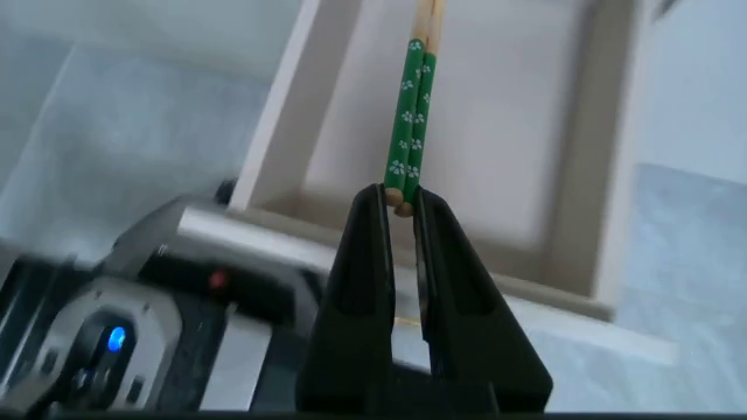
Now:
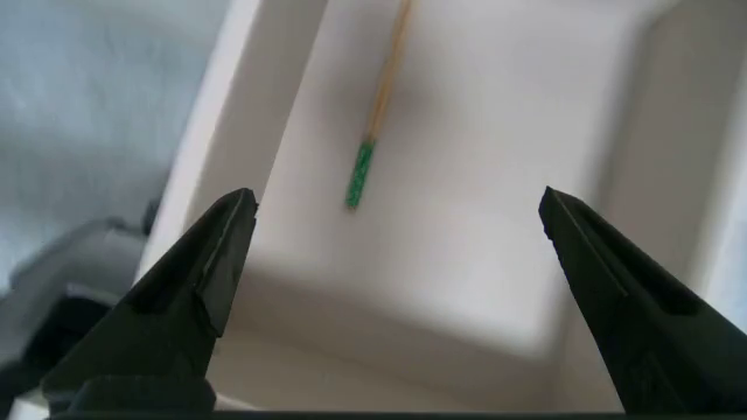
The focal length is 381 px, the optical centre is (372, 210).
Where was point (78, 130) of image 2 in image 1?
[156, 150]
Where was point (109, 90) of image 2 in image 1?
[180, 118]
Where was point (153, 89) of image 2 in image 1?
[215, 114]
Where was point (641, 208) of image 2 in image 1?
[592, 115]
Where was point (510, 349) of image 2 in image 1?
[513, 248]
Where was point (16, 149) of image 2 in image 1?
[108, 169]
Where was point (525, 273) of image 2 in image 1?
[520, 191]
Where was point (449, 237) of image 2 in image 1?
[457, 169]
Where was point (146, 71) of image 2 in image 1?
[209, 101]
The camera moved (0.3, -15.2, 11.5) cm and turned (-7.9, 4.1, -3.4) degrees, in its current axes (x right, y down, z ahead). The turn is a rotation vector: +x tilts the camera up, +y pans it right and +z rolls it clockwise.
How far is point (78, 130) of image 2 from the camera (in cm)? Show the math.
In image 1: (156, 150)
Lens distortion: small
With the camera's turn undone = (156, 150) rotated by (7.9, -4.1, 3.4) degrees = (116, 76)
Parallax in y = 76 - 130 = -54 px
Pixels from centre = 76 - 210 = -134 px
Depth = (focal length × move down - pixels from centre × move ahead) / parallax = (381 × (-15.2) - (-134) × 11.5) / (-54) = (-5791.2 - (-1541)) / (-54) = -4250.2 / (-54) = 78.7 cm
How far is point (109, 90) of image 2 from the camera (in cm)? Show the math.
In image 1: (180, 118)
Lens distortion: small
With the camera's turn undone = (180, 118) rotated by (7.9, -4.1, 3.4) degrees = (142, 42)
Parallax in y = 42 - 90 = -48 px
Pixels from centre = 42 - 210 = -168 px
Depth = (focal length × move down - pixels from centre × move ahead) / parallax = (381 × (-15.2) - (-168) × 11.5) / (-48) = (-5791.2 - (-1932)) / (-48) = -3859.2 / (-48) = 80.4 cm
